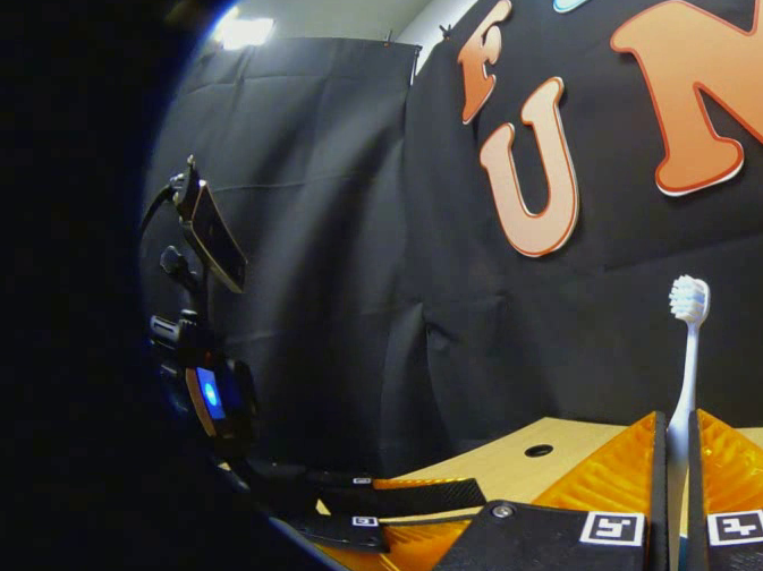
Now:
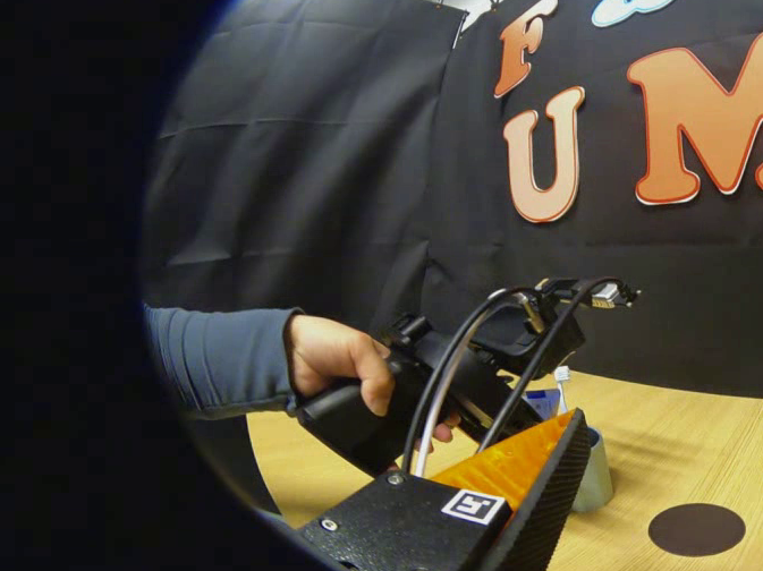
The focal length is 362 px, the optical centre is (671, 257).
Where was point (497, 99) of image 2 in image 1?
[466, 125]
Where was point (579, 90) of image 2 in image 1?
[556, 80]
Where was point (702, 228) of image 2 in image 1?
[756, 211]
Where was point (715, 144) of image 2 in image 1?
[751, 95]
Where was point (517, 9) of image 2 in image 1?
[470, 28]
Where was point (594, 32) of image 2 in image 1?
[560, 19]
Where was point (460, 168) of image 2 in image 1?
[440, 210]
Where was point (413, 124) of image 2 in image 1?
[380, 172]
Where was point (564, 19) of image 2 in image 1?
[522, 19]
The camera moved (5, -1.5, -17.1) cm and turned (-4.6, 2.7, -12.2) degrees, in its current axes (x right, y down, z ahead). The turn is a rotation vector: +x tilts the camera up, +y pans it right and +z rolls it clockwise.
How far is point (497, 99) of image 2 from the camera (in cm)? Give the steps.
In image 1: (466, 125)
Lens distortion: too large to triangulate
Estimated depth ≈ 79.1 cm
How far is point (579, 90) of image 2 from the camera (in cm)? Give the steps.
In image 1: (556, 80)
Lens distortion: too large to triangulate
Estimated depth ≈ 64.7 cm
